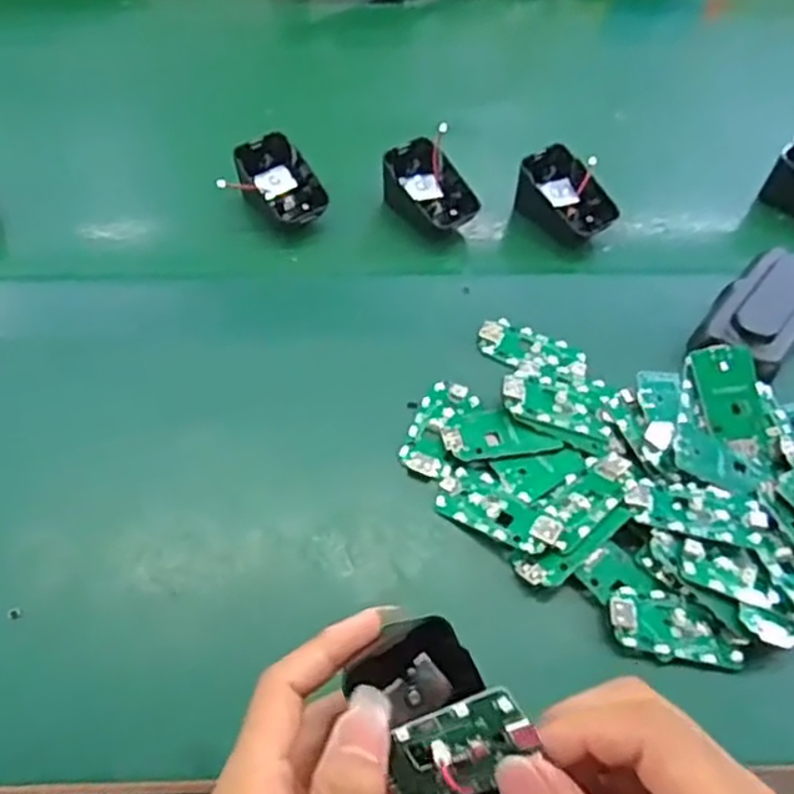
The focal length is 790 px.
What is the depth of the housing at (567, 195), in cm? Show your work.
Edges: (522, 160), (607, 228)
Physical size ≈ 7.5 cm
Size in the image = sqrt((607 - 522)^2 + (228 - 160)^2) = 109 px
Distance = focal length * physical size / size in the image = 790 * 7.5 / 109 = 54.4 cm
